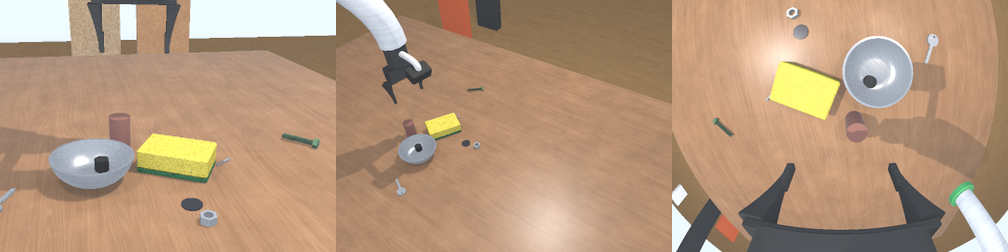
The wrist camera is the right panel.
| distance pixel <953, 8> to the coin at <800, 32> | 270 mm |
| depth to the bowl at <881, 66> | 207 mm |
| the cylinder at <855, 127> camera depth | 196 mm |
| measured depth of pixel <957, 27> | 175 mm |
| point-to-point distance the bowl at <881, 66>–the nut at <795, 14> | 148 mm |
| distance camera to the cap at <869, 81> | 202 mm |
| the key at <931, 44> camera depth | 190 mm |
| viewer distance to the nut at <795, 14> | 172 mm |
